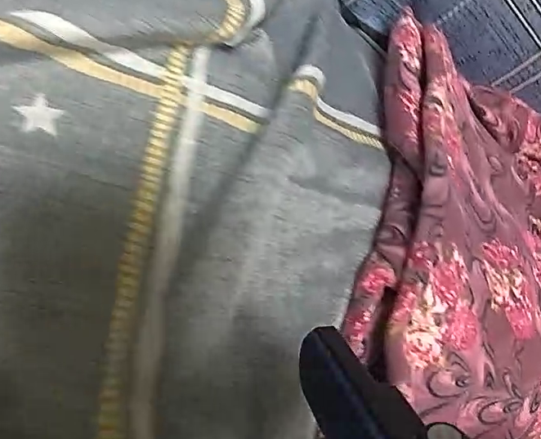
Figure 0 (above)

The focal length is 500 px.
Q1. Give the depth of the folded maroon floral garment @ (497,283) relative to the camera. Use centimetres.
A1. 23.8 cm

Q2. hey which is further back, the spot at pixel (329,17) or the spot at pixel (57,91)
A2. the spot at pixel (329,17)

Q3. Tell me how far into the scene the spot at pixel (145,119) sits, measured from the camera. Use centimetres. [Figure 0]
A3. 17.7 cm

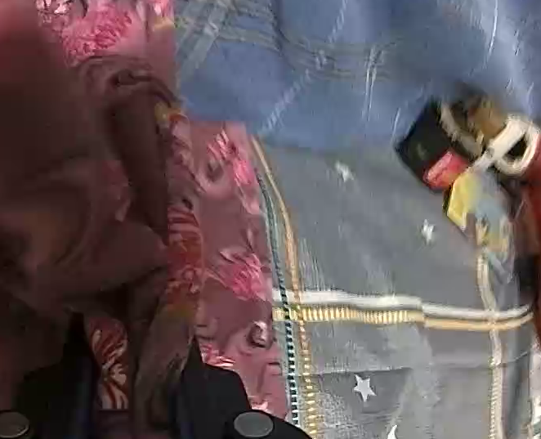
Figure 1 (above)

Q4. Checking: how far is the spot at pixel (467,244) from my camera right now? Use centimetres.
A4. 44.7 cm

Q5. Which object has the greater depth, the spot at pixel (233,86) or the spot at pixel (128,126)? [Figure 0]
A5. the spot at pixel (233,86)

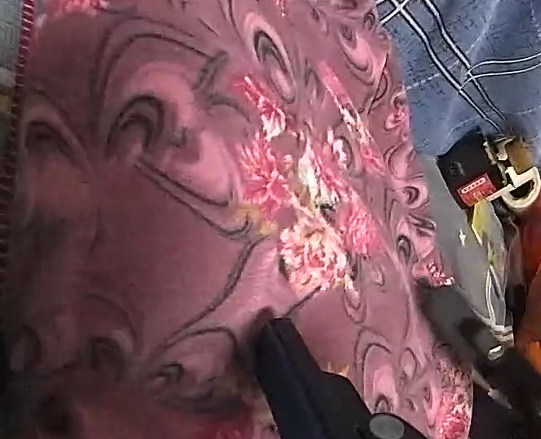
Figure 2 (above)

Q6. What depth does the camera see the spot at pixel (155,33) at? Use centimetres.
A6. 11.1 cm

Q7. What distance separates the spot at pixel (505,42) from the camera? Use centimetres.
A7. 33.4 cm

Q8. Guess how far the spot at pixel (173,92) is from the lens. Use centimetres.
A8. 11.1 cm

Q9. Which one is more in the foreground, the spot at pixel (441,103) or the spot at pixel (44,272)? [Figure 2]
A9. the spot at pixel (44,272)

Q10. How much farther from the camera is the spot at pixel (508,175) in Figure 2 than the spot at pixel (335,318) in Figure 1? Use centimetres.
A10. 17.4 cm

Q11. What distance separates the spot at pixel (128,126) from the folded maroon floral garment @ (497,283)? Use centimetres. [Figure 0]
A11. 19.2 cm

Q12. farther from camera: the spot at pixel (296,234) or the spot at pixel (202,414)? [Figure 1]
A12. the spot at pixel (296,234)

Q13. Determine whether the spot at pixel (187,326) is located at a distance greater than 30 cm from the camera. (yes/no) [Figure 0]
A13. no

